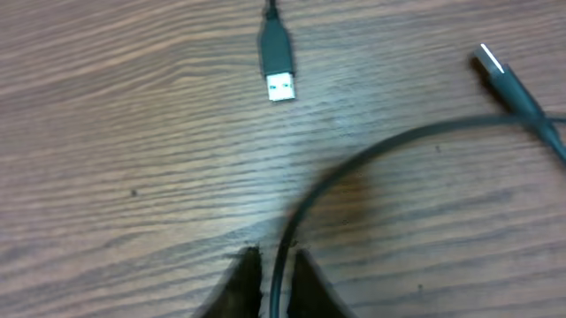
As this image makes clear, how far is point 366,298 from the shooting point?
137mm

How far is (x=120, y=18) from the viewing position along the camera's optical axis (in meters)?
0.166

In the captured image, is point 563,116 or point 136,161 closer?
point 563,116

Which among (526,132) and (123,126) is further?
(123,126)

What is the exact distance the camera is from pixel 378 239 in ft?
0.451

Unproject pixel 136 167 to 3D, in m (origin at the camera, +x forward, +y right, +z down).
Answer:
(0.160, -0.081, 0.005)

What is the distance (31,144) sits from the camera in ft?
0.568

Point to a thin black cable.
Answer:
[353, 163]

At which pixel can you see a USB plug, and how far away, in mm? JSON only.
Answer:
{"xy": [279, 54], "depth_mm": 144}

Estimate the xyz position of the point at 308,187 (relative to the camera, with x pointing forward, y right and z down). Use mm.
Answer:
(144, 14, 15)

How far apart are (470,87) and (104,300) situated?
0.728 feet

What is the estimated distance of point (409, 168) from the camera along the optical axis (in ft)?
0.447

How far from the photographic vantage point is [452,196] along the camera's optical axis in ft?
0.435

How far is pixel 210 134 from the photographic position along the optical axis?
6.06 inches

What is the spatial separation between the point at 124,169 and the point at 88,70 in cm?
6.4

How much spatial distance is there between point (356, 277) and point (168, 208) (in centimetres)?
10.4

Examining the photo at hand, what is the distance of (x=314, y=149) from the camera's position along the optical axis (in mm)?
144

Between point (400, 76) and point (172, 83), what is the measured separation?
119 millimetres
